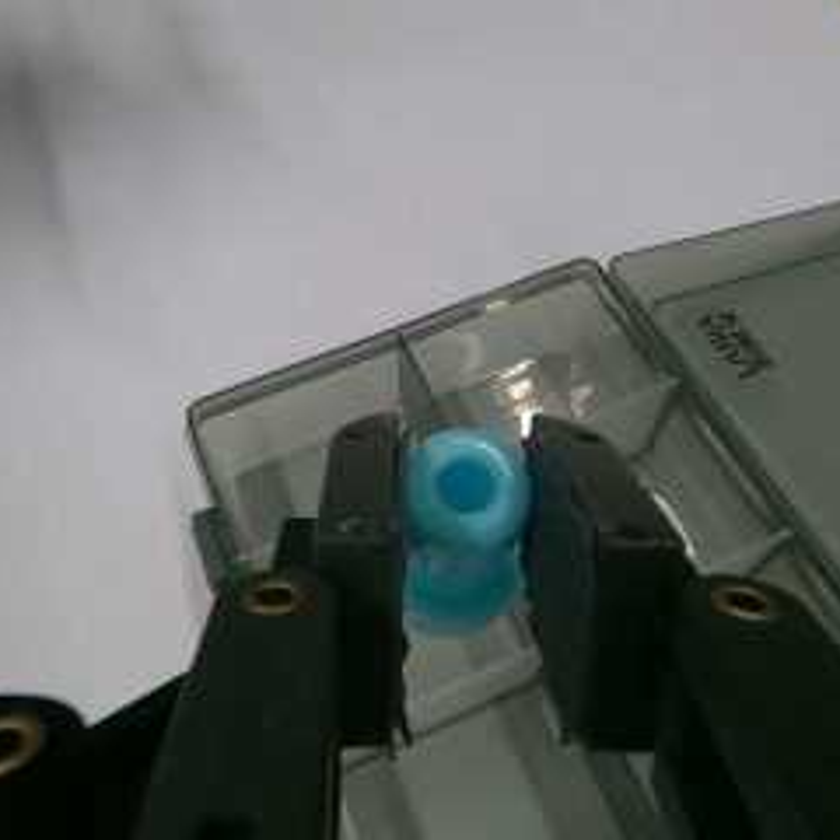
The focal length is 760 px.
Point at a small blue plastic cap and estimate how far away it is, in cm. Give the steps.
Pixel: (467, 488)
Edge pixels: (469, 432), (469, 631)
Apparent size = 631 − 432 = 199 px
Physical size ≈ 2.7 cm
Distance from the camera = focal length × physical size ÷ apparent size = 760 × 2.7 ÷ 199 = 10.3 cm
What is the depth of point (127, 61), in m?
0.367
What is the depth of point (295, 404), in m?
0.227
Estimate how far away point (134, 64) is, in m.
0.365
